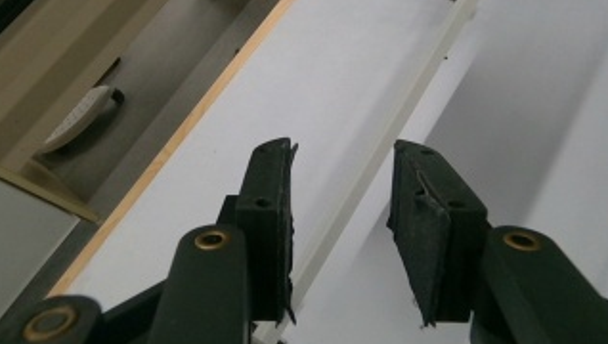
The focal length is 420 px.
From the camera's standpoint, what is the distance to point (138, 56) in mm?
1968

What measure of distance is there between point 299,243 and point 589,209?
0.661 ft

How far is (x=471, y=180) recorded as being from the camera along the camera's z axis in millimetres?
301

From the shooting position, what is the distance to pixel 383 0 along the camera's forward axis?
0.444m

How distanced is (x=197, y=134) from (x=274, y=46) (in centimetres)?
13.8

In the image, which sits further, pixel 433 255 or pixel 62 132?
pixel 62 132

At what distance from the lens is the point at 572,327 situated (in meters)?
0.052

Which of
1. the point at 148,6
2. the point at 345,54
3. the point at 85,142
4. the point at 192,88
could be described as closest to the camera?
the point at 345,54

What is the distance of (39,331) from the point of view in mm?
54

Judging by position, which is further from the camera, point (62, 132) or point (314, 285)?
point (62, 132)

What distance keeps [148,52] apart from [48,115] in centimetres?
79.3

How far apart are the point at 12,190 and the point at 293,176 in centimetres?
121.1

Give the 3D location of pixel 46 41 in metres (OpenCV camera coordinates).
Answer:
(-0.757, -0.386, 1.189)

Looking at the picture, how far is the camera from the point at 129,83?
1.881 metres

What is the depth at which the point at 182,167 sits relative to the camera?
1.489 feet

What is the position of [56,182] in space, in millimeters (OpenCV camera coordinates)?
(-967, 41, 1608)

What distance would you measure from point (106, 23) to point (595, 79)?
136.2 centimetres

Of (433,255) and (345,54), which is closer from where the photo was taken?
(433,255)

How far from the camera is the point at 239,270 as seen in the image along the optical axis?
0.064m

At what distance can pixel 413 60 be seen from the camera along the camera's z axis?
1.253ft

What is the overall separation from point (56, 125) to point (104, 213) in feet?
1.170

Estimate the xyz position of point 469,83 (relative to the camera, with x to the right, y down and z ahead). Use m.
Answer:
(0.138, -0.074, 0.343)

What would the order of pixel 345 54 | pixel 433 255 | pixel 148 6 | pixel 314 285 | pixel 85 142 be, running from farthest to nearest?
pixel 85 142 > pixel 148 6 > pixel 345 54 > pixel 314 285 > pixel 433 255
